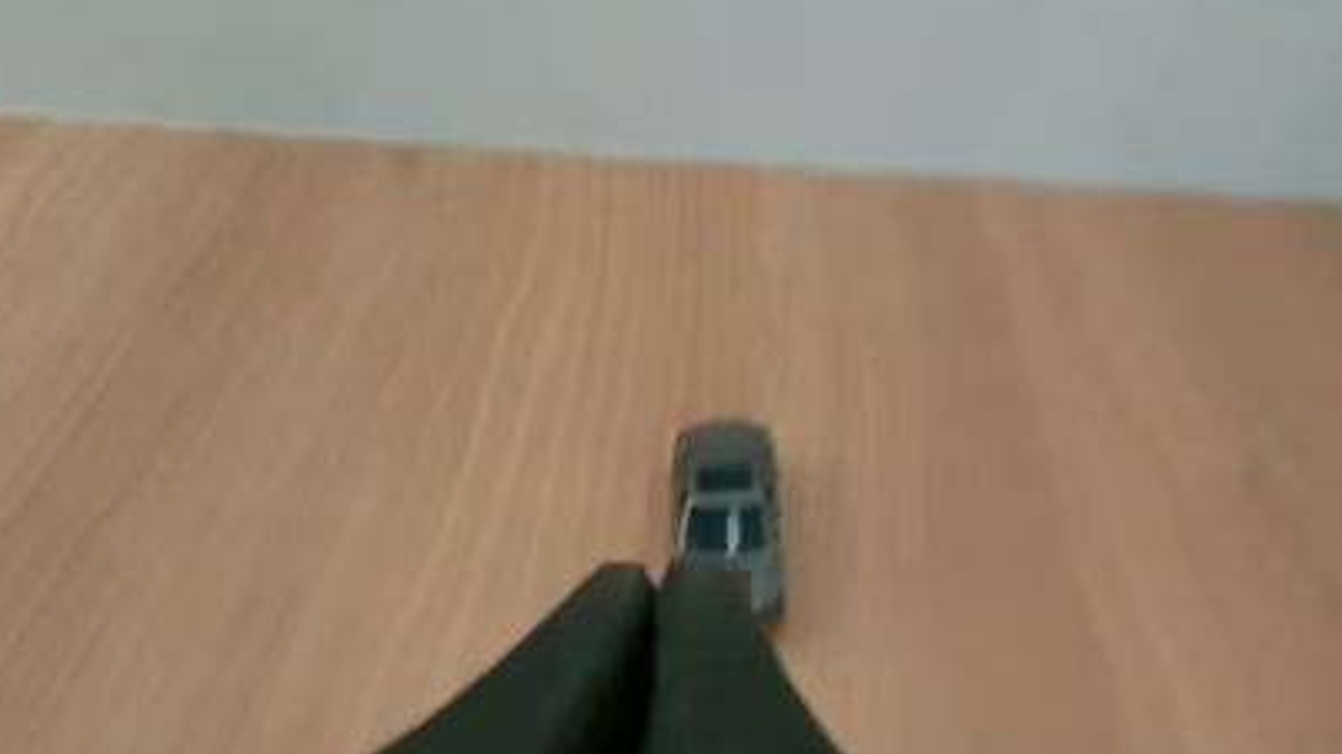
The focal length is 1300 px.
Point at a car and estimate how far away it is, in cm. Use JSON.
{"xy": [726, 502], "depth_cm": 30.9}
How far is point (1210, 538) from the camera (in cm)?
34.4
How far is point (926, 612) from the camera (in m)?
0.31
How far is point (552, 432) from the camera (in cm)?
35.4
